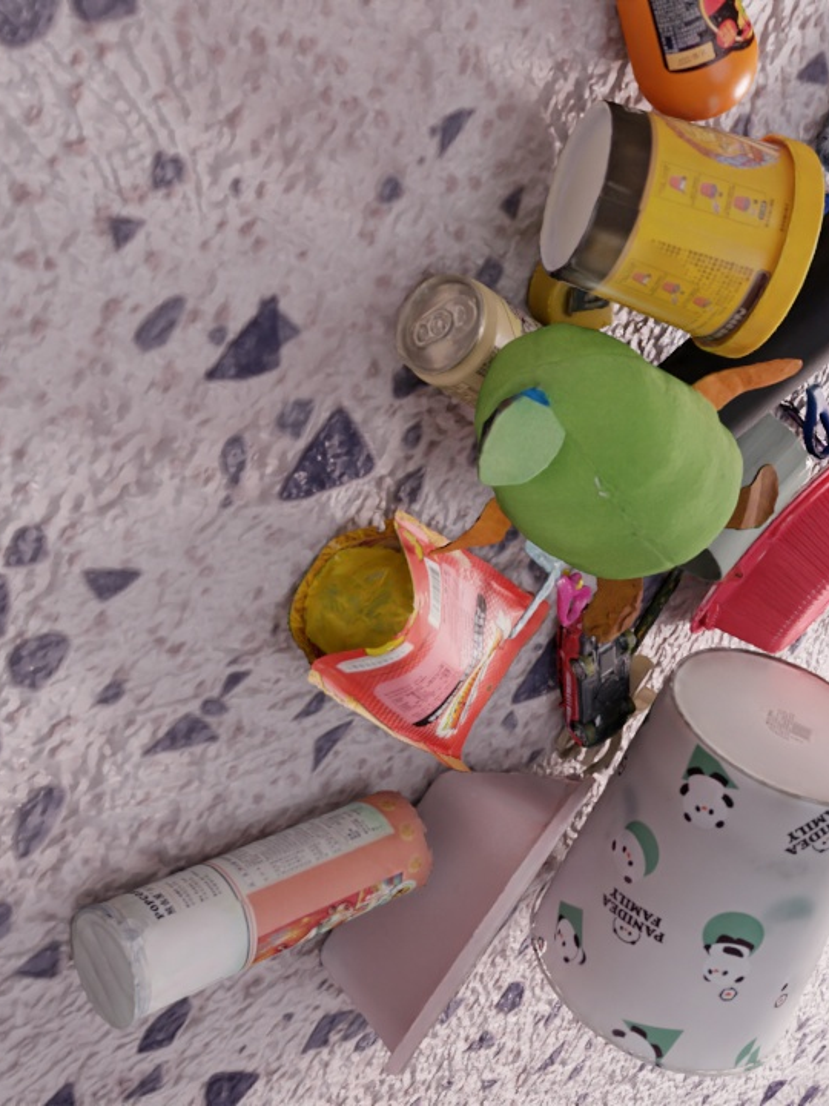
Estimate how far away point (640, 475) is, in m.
0.72
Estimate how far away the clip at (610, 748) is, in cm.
108.5
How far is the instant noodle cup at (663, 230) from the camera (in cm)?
74.0
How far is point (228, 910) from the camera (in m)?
0.81
